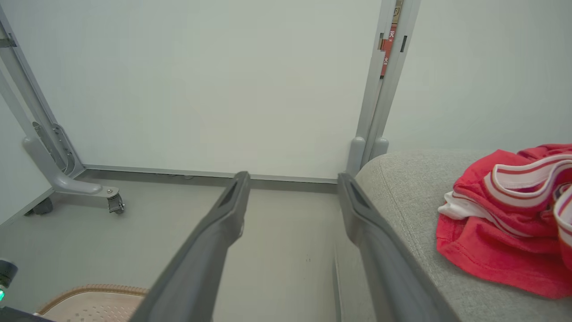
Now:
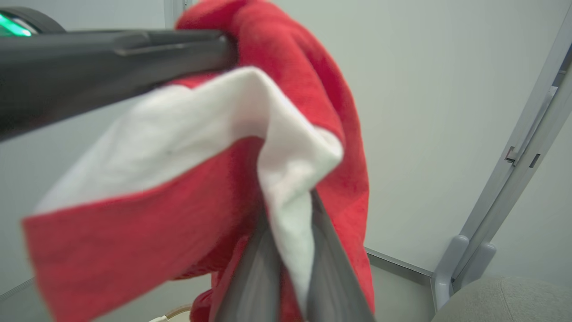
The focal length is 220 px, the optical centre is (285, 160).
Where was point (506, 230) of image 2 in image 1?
[392, 121]
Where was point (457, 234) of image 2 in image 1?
[353, 136]
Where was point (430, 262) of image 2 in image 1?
[334, 170]
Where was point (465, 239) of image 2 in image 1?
[362, 140]
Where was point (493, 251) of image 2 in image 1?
[386, 144]
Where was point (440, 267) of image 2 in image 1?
[347, 172]
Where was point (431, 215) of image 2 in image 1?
[328, 125]
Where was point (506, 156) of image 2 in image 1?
[379, 45]
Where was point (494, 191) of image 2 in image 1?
[375, 85]
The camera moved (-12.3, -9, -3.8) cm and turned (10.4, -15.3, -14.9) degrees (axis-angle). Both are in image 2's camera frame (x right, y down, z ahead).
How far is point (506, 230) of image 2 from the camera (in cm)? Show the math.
Same point in image 1: (392, 121)
Lens distortion: too large to triangulate
Depth by eye ≈ 54.3 cm
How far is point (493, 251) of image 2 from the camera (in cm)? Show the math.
Same point in image 1: (386, 144)
Lens distortion: too large to triangulate
Depth by eye ≈ 56.1 cm
